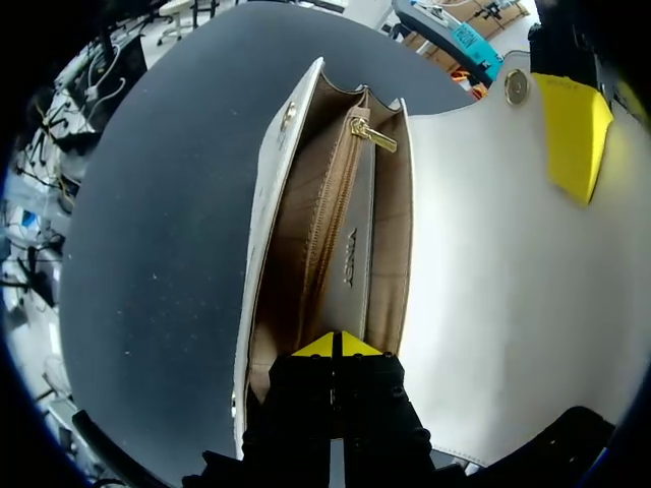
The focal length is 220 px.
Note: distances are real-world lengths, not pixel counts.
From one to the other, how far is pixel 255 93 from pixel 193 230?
0.175 meters

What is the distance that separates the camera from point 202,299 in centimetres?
15.5

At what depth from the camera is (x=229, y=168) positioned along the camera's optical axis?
0.572 ft

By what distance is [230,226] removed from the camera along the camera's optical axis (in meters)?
0.171

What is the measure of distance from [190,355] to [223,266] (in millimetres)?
89

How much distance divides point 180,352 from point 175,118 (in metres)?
0.241

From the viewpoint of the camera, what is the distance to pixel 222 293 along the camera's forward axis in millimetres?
162

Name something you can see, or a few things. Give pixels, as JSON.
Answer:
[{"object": "tiny stamp", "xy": [348, 257]}, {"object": "bag", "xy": [487, 285]}]

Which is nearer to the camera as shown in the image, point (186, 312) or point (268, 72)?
point (186, 312)

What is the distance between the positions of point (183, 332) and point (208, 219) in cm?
10.4

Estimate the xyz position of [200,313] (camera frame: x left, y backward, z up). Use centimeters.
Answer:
(11.7, -15.3, -5.3)

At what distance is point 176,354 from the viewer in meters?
0.137

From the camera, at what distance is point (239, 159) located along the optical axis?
0.586ft

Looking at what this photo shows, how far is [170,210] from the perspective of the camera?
0.150 metres

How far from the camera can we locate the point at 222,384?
0.489 feet

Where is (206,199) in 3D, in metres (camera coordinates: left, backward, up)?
(0.117, -0.164, 0.047)

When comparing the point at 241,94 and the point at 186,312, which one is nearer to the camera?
the point at 186,312

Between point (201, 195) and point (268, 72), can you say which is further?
point (268, 72)
